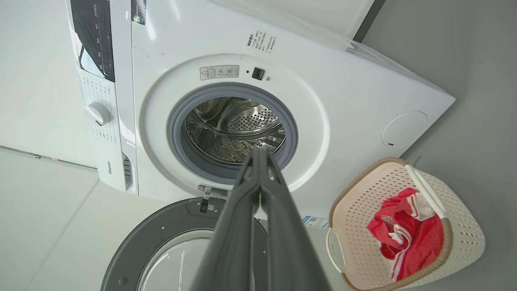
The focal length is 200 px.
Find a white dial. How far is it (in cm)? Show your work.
Pixel: (95, 108)
Edges: (91, 103), (106, 122)
Size in pixels = sqrt((106 - 91)^2 + (122 - 103)^2) = 24 px
Real size ≈ 5.4 cm
Depth = focal length * real size / size in pixels = 200 * 5.4 / 24 = 45.0 cm
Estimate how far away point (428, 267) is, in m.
0.322
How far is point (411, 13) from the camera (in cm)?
65.8
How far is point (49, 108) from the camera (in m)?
1.123
